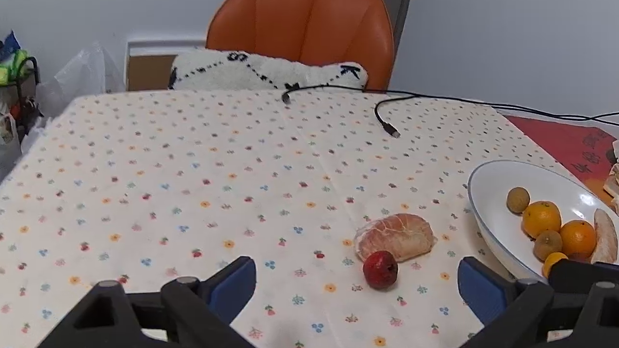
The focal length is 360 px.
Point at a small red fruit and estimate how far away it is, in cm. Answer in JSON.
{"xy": [379, 268], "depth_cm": 23.4}
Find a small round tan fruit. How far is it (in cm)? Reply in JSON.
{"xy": [548, 242], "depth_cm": 28.2}
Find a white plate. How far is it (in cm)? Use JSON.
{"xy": [491, 179], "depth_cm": 35.0}
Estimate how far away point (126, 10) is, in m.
1.238
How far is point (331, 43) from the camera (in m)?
0.890
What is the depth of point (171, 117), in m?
0.383
